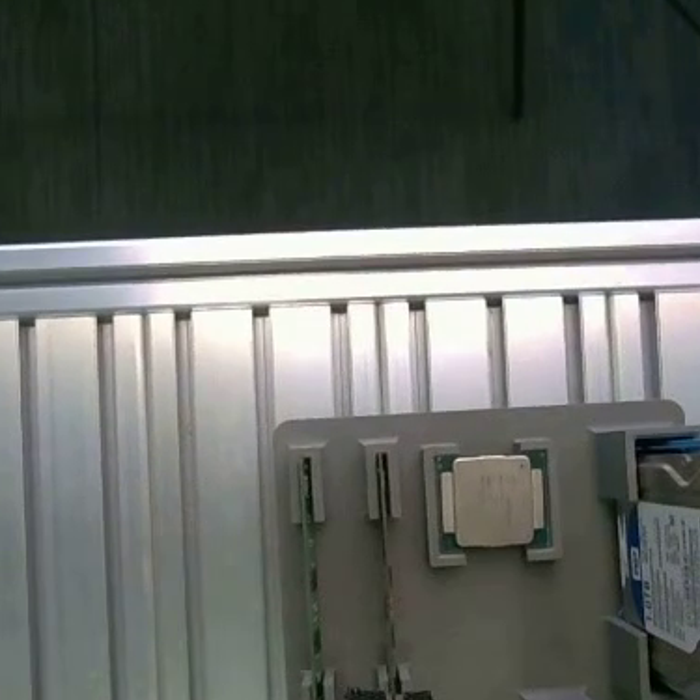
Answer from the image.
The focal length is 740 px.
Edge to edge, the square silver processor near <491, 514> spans 0.039m.
